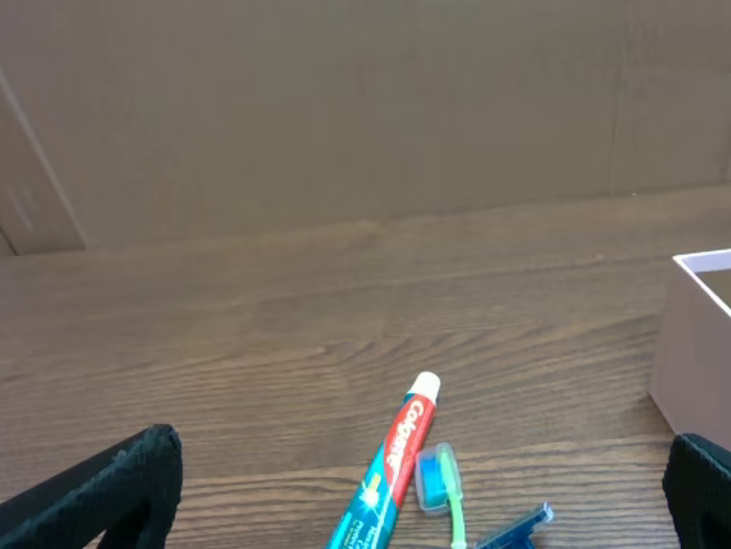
The side offset from the fingertips to the tube at (x=363, y=513) works out to 3.3 cm to the left.
For pointing at the tube at (x=363, y=513), the required shift in the wrist image is down.
The tube at (x=363, y=513) lies ahead of the gripper tips, along the gripper axis, by 10.3 cm.
